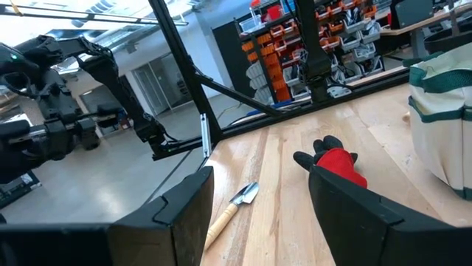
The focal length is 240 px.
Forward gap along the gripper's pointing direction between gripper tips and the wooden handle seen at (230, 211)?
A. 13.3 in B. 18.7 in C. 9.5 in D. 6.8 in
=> C. 9.5 in
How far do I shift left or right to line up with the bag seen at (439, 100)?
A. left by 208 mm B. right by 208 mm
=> B. right by 208 mm
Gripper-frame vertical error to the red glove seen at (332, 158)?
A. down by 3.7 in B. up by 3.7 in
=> A. down by 3.7 in
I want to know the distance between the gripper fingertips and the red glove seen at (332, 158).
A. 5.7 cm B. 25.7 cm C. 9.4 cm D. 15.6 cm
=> B. 25.7 cm
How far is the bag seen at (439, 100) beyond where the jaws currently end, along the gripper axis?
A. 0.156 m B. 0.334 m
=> A. 0.156 m
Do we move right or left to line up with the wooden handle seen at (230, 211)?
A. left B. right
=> A. left
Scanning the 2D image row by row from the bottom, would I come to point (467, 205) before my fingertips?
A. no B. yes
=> B. yes
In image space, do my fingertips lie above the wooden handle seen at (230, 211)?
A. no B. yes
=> B. yes
